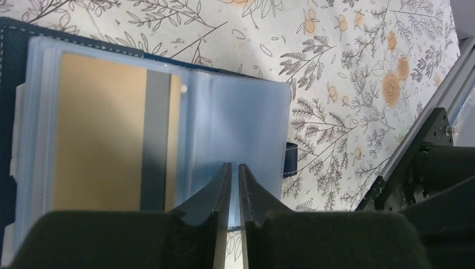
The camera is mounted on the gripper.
Compared with the jaws, the tan credit card near (101, 129) is further to the left in the image.
The photo shows the card holder near (247, 107), relative to the tan credit card near (101, 129), on the right.
